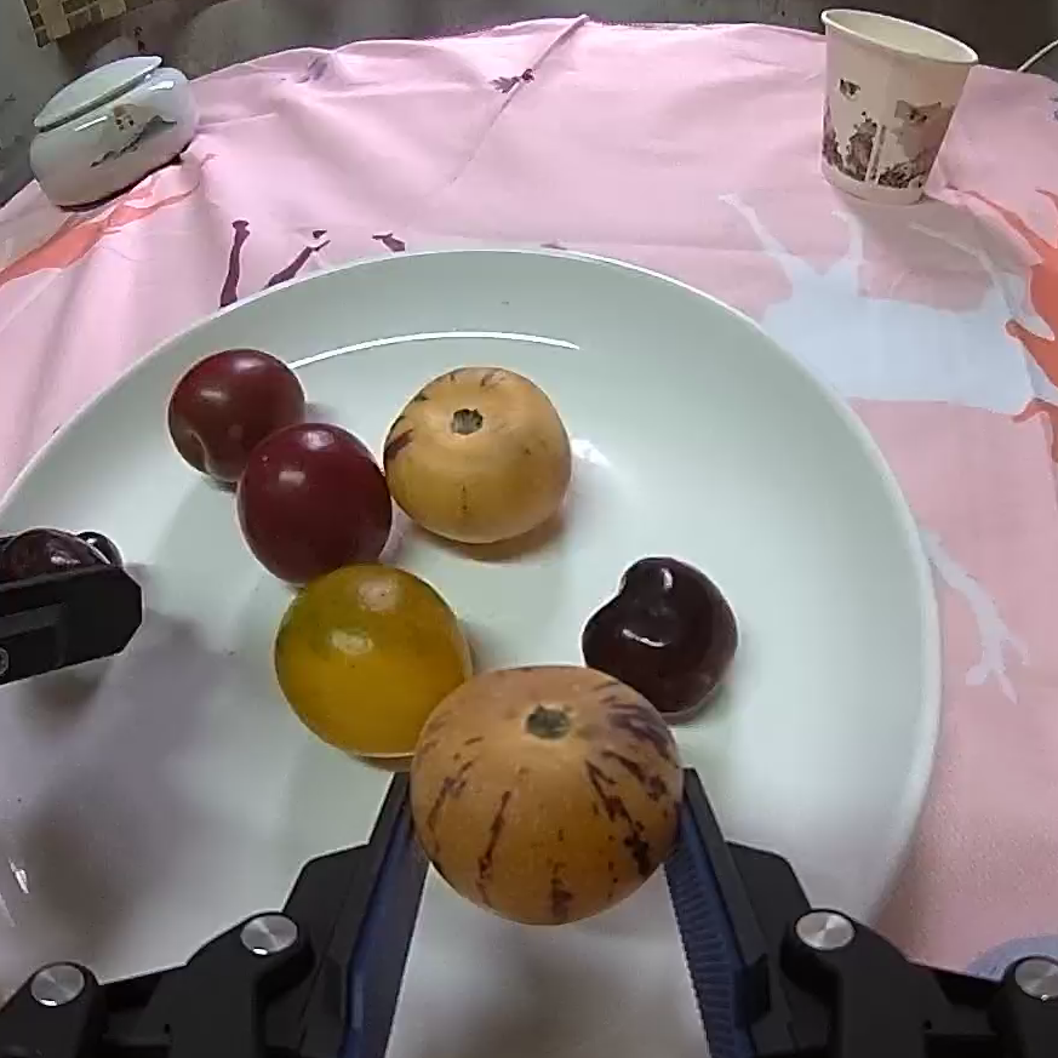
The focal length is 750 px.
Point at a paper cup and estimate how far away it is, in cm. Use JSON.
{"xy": [894, 109], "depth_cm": 24.0}
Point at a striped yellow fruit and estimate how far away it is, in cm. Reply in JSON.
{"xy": [545, 794], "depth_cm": 9.6}
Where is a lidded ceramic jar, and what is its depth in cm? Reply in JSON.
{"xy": [113, 130], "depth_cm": 37.0}
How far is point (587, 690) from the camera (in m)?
0.110
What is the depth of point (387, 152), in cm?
35.5
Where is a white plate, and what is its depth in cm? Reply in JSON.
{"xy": [743, 491], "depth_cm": 18.2}
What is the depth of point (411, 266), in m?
0.223
